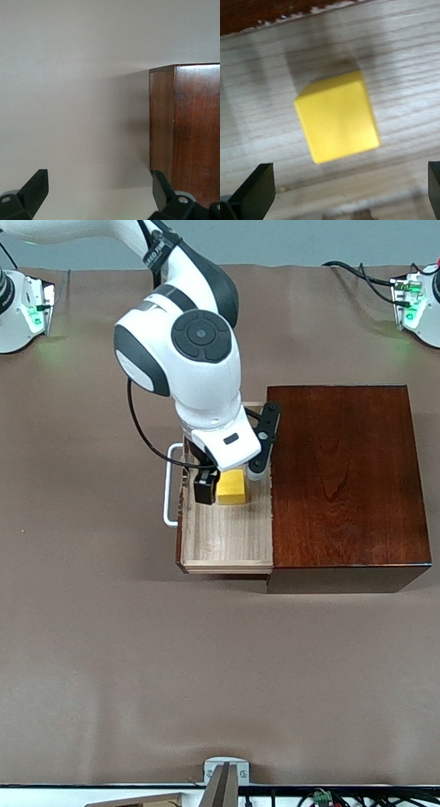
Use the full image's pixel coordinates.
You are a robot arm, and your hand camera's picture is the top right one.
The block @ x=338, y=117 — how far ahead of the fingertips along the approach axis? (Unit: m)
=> 0.014 m
